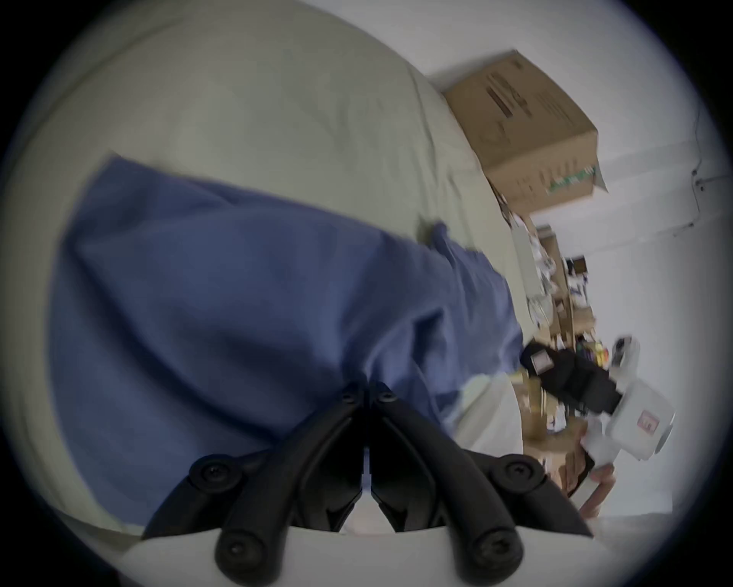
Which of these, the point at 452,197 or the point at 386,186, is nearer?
the point at 386,186

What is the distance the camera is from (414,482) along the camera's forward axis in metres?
0.054

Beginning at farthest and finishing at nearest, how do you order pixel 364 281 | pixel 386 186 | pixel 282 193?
pixel 386 186, pixel 364 281, pixel 282 193

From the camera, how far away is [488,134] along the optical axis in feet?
1.935

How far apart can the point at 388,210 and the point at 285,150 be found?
94 millimetres

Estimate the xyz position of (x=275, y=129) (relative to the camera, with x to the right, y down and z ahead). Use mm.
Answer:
(-61, -110, 109)

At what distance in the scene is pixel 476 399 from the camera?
0.833 ft

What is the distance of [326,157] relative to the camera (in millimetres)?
136

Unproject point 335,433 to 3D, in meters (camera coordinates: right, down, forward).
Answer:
(-0.011, 0.049, 0.067)

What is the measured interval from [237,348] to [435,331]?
0.469 ft

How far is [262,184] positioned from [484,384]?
345mm

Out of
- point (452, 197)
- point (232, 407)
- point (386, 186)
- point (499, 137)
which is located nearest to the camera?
point (232, 407)

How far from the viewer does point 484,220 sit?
0.391 metres

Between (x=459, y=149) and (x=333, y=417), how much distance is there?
569 millimetres

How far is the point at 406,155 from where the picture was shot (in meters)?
0.214

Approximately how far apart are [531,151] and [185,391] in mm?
922

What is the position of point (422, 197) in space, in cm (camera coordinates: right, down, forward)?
(5.9, -10.4, 21.5)

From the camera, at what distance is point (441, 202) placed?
24.9cm

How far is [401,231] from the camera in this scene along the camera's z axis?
18.0 centimetres

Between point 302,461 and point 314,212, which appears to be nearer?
point 302,461

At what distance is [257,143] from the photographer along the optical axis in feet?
0.333

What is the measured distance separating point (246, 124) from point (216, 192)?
0.174ft

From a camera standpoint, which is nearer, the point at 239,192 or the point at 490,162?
the point at 239,192
